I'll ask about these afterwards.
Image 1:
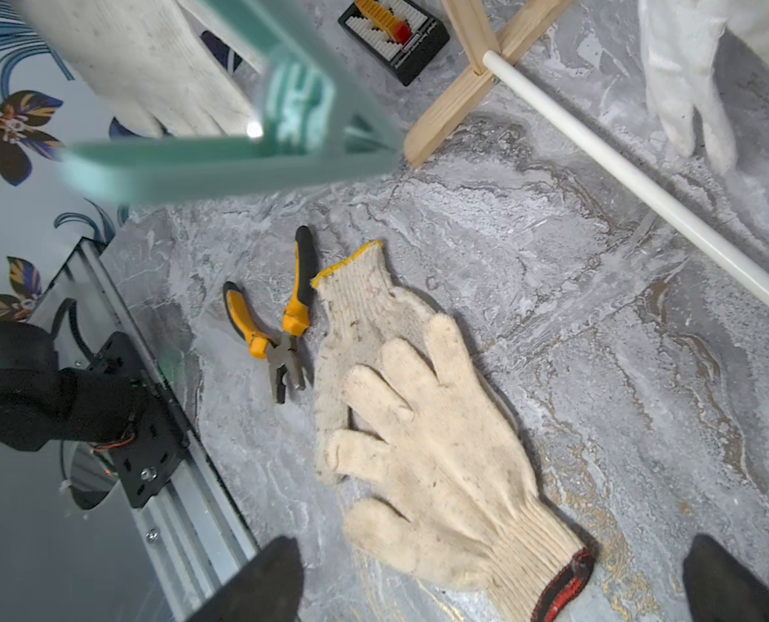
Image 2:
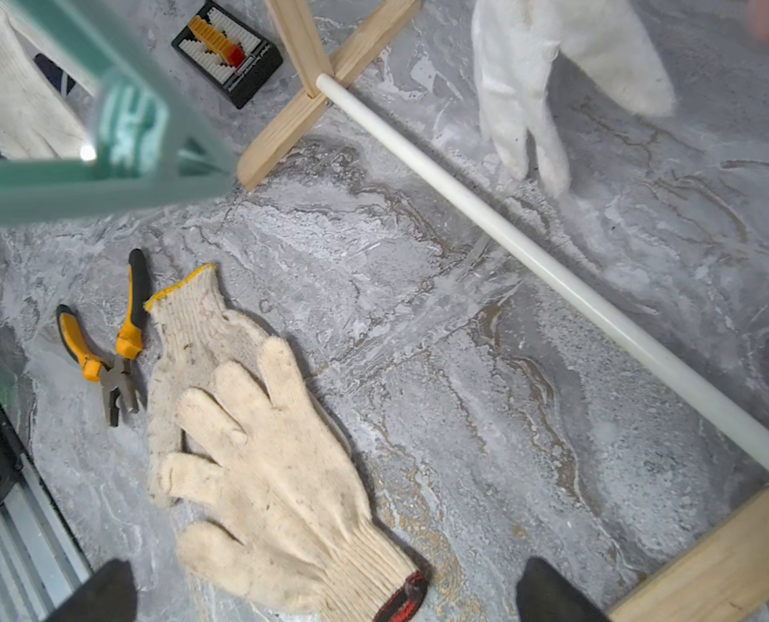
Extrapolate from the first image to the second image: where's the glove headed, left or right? left
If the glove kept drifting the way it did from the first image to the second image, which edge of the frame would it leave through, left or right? left
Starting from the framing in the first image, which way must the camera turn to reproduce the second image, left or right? right
